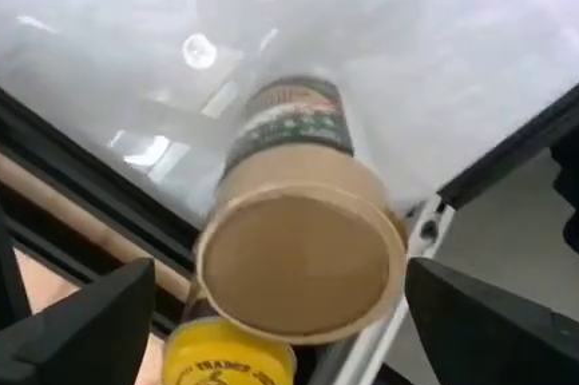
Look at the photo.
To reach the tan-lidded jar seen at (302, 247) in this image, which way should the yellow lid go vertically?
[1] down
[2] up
[2]
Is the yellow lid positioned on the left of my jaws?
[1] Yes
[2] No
[1]
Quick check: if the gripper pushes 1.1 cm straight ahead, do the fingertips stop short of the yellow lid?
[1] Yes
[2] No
[1]
